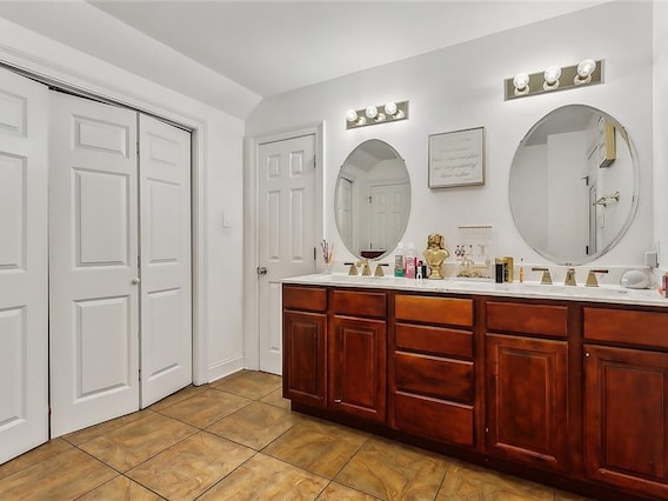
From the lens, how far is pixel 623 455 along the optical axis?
141 centimetres

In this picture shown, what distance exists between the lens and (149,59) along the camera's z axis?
7.91ft

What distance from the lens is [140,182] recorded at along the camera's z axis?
2.54 m

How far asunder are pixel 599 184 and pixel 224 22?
8.10 ft

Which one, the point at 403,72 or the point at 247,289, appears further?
the point at 247,289

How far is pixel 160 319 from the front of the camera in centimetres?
271

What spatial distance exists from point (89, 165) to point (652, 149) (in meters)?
3.35

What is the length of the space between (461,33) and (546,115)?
2.54ft

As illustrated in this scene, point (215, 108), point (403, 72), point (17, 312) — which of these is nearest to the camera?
point (17, 312)

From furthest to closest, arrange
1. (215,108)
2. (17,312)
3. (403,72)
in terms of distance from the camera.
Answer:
(215,108) → (403,72) → (17,312)

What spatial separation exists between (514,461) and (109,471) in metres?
2.05

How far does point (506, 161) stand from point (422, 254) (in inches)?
32.2

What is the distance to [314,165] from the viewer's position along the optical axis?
2943 mm

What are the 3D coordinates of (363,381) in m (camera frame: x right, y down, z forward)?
(0.19, 0.81, 2.09)

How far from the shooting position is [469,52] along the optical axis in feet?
7.48

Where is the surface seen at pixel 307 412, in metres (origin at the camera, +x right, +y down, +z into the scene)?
(-0.18, 1.12, 2.38)

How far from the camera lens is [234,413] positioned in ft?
7.97

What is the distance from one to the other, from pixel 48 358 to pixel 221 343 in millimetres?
1243

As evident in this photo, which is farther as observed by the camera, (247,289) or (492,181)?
(247,289)

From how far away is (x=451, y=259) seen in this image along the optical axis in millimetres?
2334

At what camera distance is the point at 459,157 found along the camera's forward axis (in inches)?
90.0

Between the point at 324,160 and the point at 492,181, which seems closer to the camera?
the point at 492,181

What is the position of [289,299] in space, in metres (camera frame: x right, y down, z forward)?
(-0.30, 0.34, 2.41)
